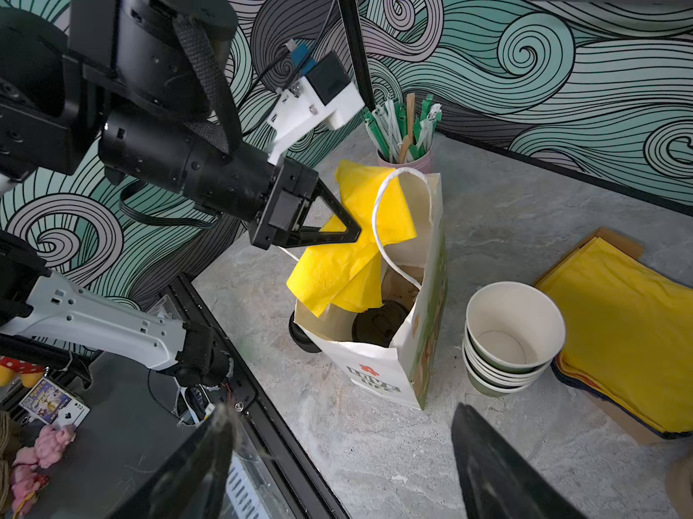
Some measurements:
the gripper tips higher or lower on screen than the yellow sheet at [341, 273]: lower
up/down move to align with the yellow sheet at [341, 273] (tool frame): down: 6 centimetres
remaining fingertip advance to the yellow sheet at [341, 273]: 20 centimetres
